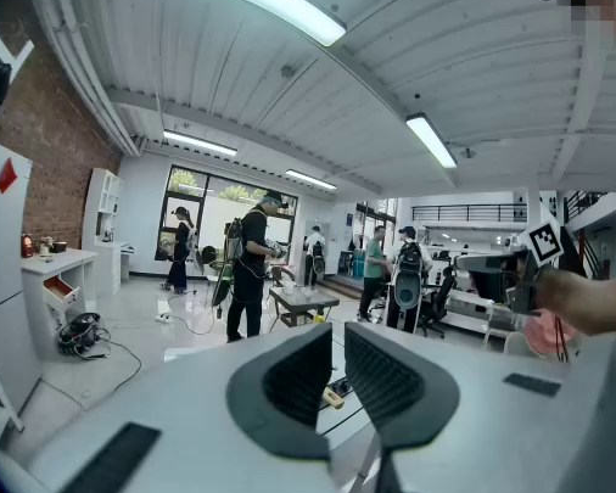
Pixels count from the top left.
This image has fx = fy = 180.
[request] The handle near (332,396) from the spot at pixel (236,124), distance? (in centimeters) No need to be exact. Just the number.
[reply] 319
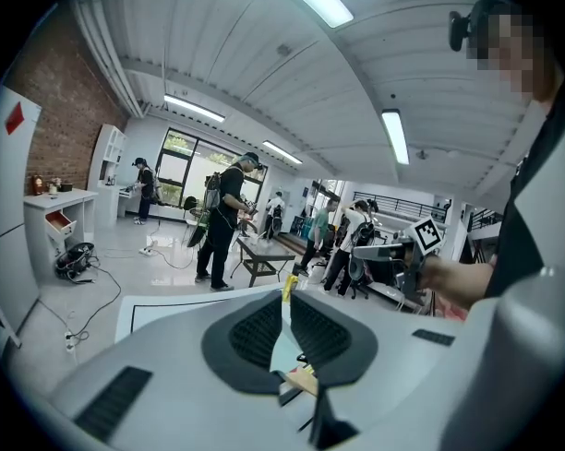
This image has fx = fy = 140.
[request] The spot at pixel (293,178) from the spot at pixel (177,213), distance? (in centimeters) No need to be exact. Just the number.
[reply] 391
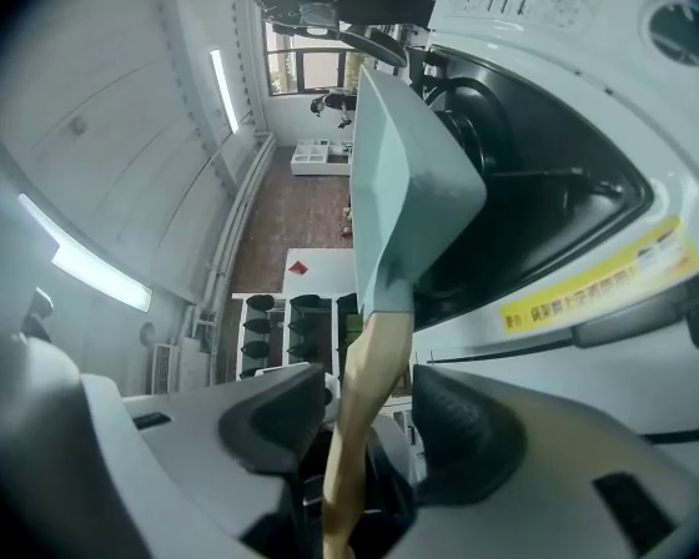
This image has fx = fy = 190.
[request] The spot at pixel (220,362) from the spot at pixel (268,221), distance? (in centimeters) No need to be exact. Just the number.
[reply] 212
